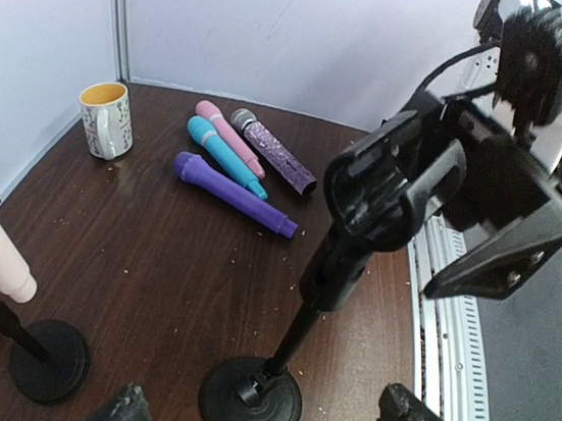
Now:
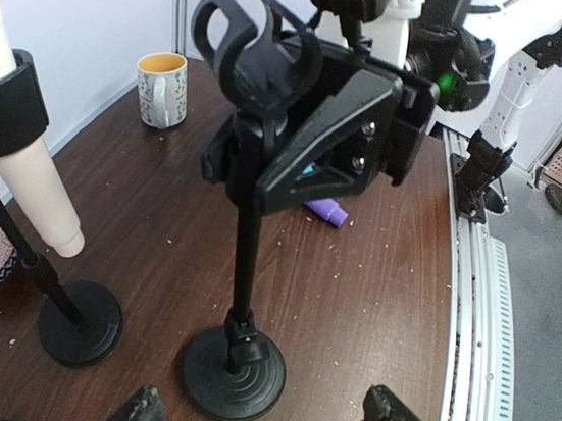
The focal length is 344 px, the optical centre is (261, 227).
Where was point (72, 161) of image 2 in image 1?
[27, 199]
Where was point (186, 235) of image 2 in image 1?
[141, 264]
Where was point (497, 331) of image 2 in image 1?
[462, 320]
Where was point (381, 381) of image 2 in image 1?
[348, 385]
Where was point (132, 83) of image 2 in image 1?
[78, 114]
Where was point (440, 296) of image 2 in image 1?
[399, 293]
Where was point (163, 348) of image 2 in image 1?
[131, 377]
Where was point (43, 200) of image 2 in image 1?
out of view
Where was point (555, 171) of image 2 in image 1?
hidden
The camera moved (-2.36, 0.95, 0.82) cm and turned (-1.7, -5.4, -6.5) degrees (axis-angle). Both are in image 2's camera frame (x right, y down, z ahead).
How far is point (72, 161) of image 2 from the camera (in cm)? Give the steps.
In image 1: (27, 199)
Lens distortion: too large to triangulate
Depth by eye ≈ 52.6 cm
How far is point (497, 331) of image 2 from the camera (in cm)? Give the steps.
In image 1: (462, 320)
Lens distortion: too large to triangulate
Depth by eye ≈ 42.7 cm
